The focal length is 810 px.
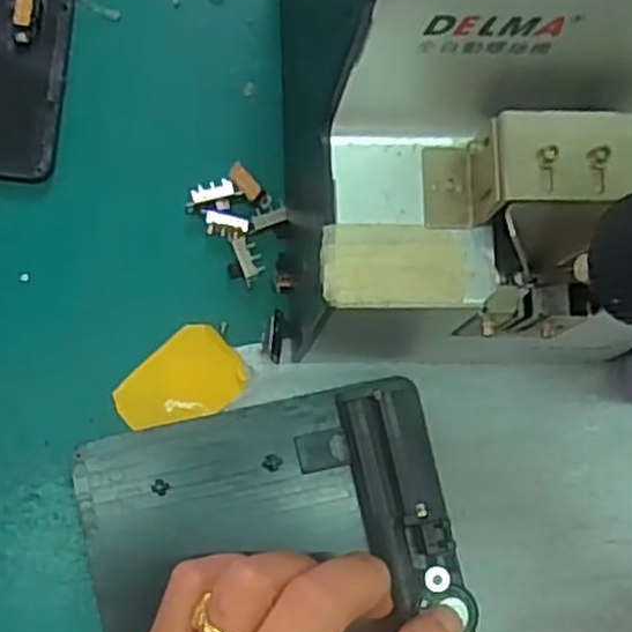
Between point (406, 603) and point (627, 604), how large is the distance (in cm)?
8.7

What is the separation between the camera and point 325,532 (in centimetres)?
29.9

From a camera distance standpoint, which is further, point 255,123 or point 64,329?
point 255,123

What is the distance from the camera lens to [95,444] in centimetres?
29.5

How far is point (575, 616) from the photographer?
0.996ft

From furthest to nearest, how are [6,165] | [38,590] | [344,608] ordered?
[6,165]
[38,590]
[344,608]

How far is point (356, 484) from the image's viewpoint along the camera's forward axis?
302 mm

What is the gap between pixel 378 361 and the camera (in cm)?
31.7

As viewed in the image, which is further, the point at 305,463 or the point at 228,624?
the point at 305,463

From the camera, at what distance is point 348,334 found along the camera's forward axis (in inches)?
12.40

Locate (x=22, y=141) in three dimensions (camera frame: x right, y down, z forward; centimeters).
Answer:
(-11.5, -6.7, 32.0)

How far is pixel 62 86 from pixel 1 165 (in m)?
0.04

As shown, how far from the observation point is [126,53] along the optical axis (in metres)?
0.34

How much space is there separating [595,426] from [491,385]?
4.2 centimetres

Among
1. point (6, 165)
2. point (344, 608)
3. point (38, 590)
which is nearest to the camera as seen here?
point (344, 608)

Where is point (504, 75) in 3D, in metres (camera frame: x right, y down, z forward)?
(0.053, -0.067, 0.253)

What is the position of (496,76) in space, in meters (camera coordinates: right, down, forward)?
(0.050, -0.066, 0.253)

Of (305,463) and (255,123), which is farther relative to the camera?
(255,123)

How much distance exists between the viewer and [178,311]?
31.6 cm

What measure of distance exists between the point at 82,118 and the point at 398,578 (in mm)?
216

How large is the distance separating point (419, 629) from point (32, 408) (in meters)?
0.16

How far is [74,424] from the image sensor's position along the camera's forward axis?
11.72 inches

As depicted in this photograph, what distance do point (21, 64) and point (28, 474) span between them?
0.531ft
